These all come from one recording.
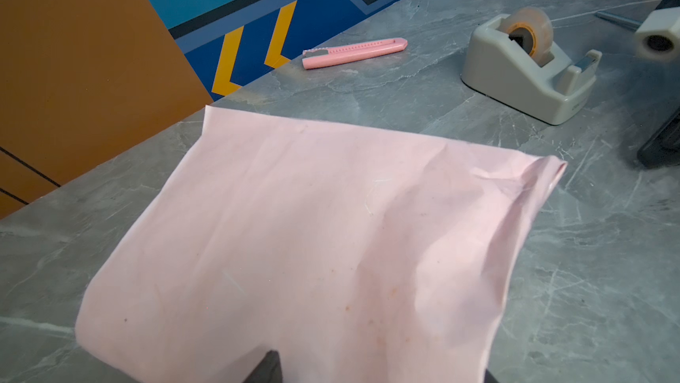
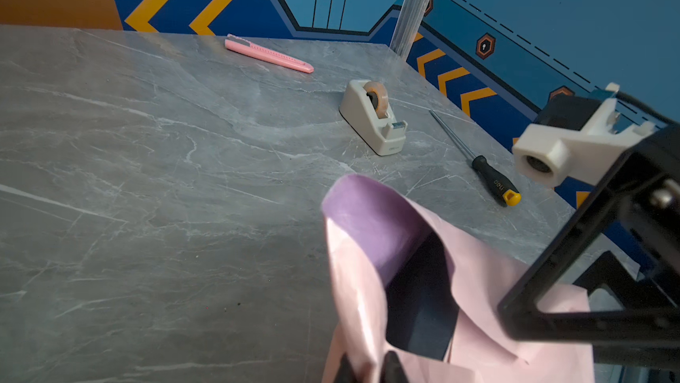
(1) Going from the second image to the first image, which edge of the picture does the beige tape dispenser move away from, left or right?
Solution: left
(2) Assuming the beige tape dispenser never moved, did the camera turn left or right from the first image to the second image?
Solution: right
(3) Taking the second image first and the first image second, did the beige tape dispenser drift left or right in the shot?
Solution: right
